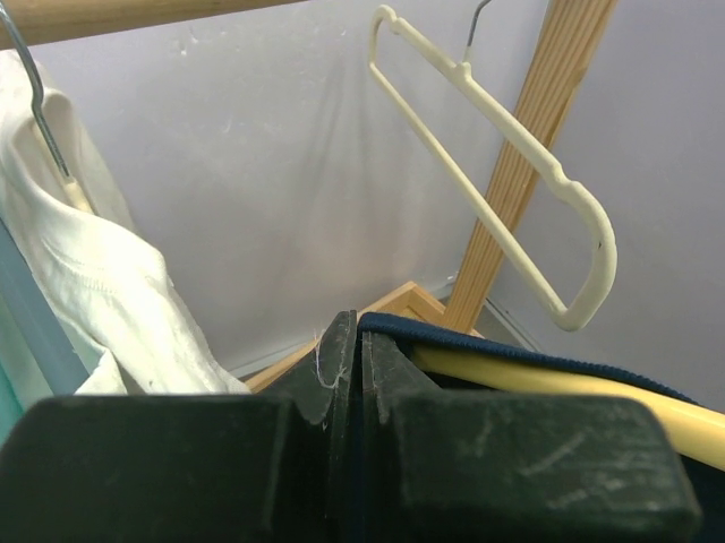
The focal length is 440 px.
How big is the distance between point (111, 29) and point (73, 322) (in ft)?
0.332

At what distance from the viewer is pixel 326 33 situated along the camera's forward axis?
442mm

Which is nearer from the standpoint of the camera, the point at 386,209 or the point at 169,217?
the point at 169,217

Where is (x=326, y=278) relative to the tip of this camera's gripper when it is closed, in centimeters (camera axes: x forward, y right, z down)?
(52.6, -5.2, -0.9)

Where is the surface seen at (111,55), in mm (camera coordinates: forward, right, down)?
(369, -211, -183)

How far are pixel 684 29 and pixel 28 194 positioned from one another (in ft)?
1.919

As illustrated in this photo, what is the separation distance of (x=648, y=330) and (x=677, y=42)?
0.350m

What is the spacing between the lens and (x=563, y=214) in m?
0.660

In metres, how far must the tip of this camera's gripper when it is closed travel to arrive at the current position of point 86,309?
0.092

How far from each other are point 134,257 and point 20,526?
0.143 m

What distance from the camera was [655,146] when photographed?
0.512 meters

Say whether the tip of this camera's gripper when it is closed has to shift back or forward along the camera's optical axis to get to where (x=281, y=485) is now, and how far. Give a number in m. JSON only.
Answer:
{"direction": "back", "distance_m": 0.114}

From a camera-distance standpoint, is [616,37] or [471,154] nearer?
[616,37]

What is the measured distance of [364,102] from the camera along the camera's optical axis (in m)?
0.513

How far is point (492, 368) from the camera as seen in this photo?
0.118m

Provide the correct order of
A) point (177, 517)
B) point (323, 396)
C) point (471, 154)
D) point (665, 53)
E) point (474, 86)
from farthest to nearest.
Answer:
point (471, 154) → point (665, 53) → point (474, 86) → point (323, 396) → point (177, 517)

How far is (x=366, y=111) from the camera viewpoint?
522 millimetres

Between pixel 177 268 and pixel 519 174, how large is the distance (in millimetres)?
406

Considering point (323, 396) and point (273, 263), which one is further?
point (273, 263)

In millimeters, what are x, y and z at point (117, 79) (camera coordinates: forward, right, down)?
(381, -213, -168)

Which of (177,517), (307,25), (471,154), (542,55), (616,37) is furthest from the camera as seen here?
(471,154)

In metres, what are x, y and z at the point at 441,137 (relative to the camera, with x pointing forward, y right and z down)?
(0.605, 0.107, -0.186)

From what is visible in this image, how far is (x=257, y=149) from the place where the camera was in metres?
0.486

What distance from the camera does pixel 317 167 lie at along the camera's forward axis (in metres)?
0.539

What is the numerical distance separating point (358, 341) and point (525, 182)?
1.310 ft

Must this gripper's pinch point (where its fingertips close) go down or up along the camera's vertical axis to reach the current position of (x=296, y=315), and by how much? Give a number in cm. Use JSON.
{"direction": "down", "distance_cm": 4.8}

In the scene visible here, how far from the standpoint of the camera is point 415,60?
0.510 m
